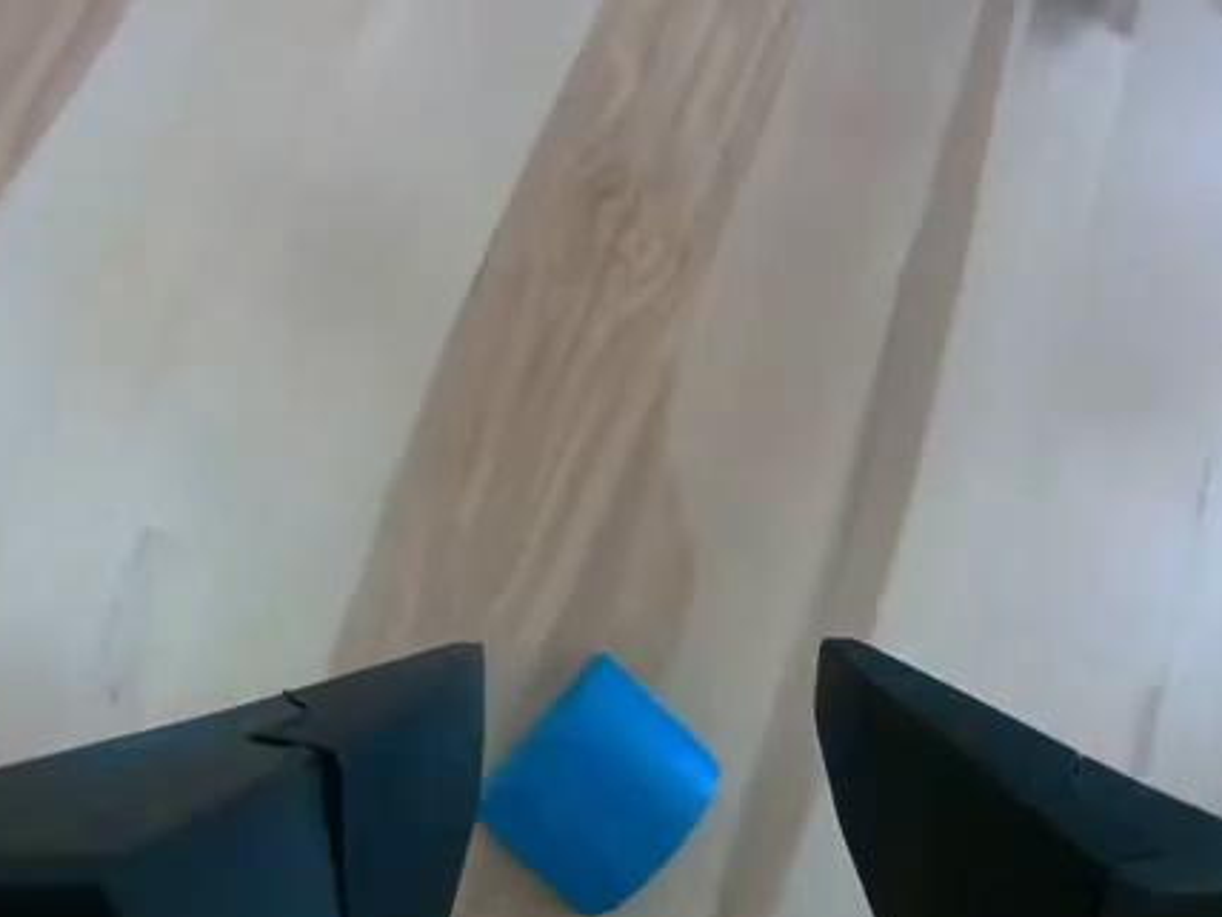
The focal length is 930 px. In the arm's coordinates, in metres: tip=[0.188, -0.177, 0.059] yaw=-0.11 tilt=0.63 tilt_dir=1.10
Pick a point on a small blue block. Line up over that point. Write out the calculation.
Small blue block: at (601, 781)
Where the gripper would land: (541, 706)
Error right in the image ≈ 0.009 m
Error up in the image ≈ -0.012 m
Image right, in the arm's axes = (cos(yaw), sin(yaw)) = (cos(-0.11), sin(-0.11)) = (0.994, -0.110)
Image up, in the arm's axes = (-sin(yaw), cos(yaw)) = (0.110, 0.994)
Move = error right × image right + error up × image up = 0.009 × (0.994, -0.110) + (-0.012) × (0.110, 0.994) = (0.008, -0.013) m
Target = tip + move = (0.188, -0.177) + (0.008, -0.013) = (0.196, -0.190) m
Length of the move = √(0.008² + (-0.013)²) = 0.015 m
Lined up before the move (within 0.02 m)? 0.015 < 0.02, so yes
